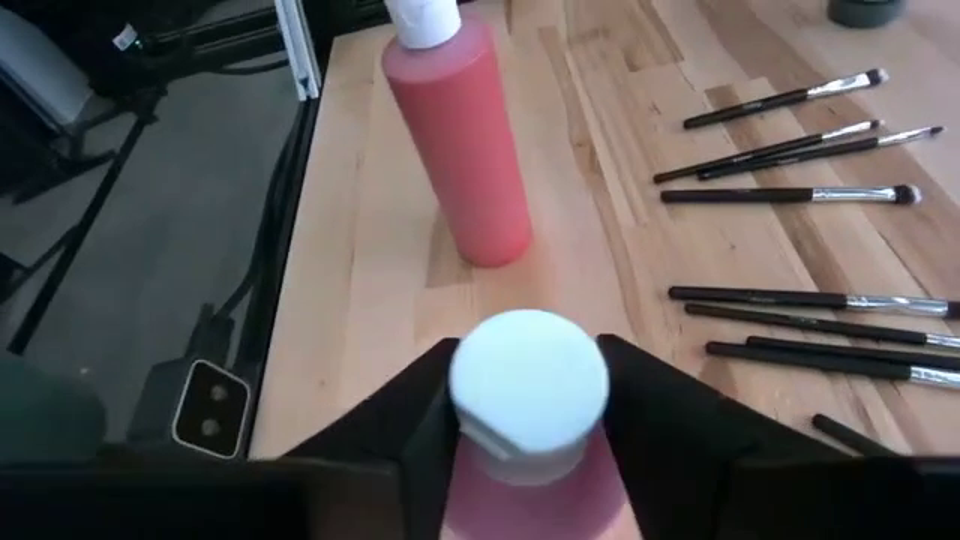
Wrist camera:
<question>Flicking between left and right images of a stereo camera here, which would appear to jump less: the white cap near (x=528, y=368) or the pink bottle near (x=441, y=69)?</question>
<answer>The pink bottle.</answer>
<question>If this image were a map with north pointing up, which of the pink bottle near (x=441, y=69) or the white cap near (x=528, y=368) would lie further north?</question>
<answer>The pink bottle.</answer>
